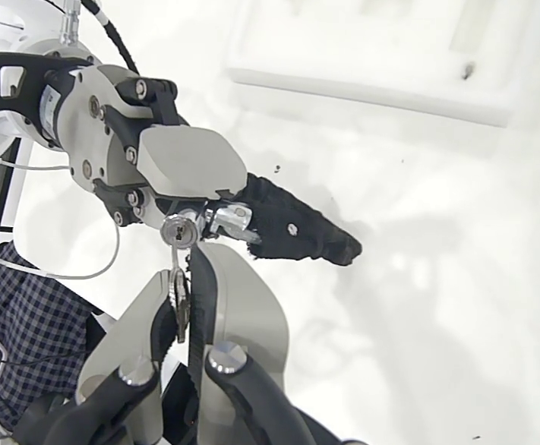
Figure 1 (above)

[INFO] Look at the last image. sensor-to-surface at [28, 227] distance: 60 cm
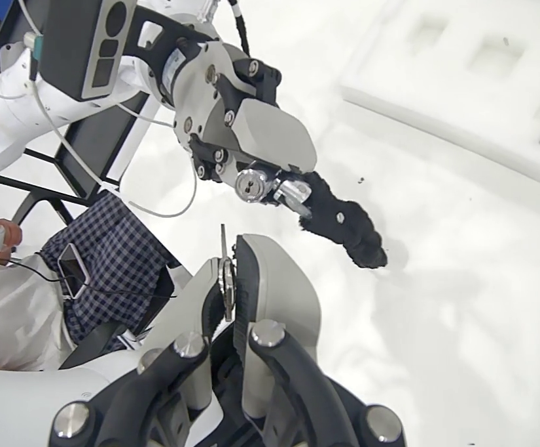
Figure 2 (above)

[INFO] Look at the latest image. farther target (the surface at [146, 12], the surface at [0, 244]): the surface at [0, 244]
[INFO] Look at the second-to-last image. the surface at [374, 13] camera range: 42 cm
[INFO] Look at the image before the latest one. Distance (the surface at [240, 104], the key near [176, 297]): 42 cm
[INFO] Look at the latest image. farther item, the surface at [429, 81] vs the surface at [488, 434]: the surface at [429, 81]
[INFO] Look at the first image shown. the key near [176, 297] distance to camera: 11 cm
